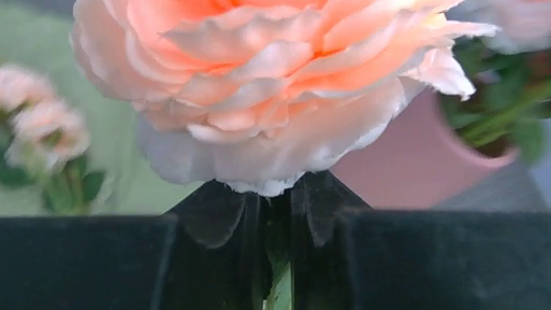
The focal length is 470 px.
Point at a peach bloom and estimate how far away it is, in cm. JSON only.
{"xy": [13, 87], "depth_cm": 43.0}
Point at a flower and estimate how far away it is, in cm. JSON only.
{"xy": [265, 33], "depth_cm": 7.1}
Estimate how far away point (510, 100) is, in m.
0.32
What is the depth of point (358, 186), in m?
0.43
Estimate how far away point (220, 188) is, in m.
0.10
